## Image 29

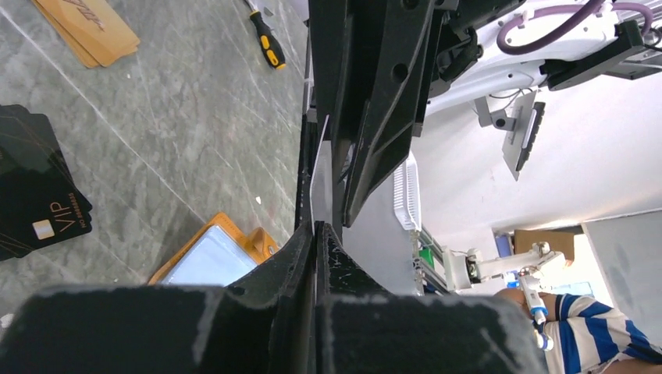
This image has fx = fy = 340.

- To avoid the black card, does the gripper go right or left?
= right
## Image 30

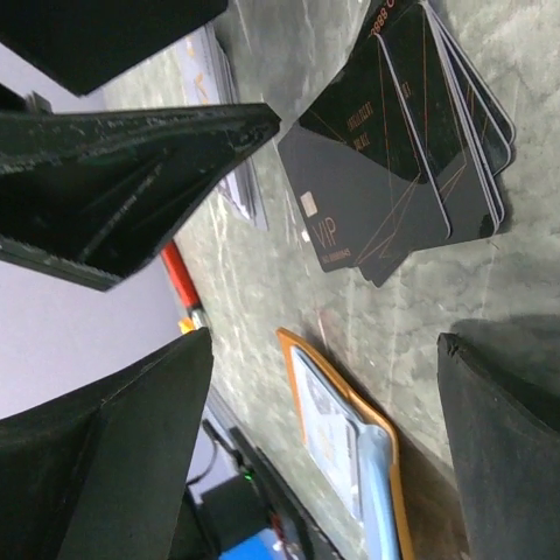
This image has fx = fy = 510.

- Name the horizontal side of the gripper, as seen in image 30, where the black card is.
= right
